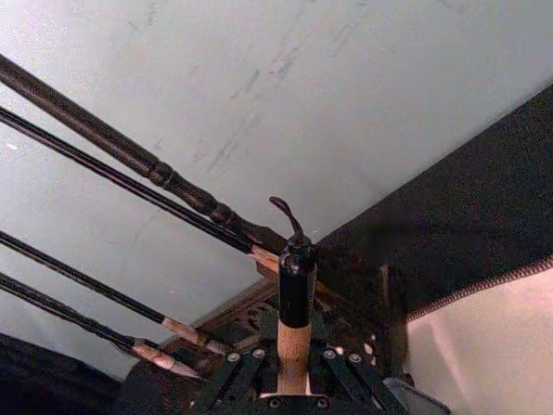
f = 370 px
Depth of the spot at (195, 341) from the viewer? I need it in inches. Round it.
About 12 in
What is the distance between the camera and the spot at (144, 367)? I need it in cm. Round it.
About 78 cm
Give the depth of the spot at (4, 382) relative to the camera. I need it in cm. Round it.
About 83 cm
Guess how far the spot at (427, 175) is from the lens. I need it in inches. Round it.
About 13 in
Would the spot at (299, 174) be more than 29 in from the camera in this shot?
No
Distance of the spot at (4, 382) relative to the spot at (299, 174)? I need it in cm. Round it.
About 90 cm
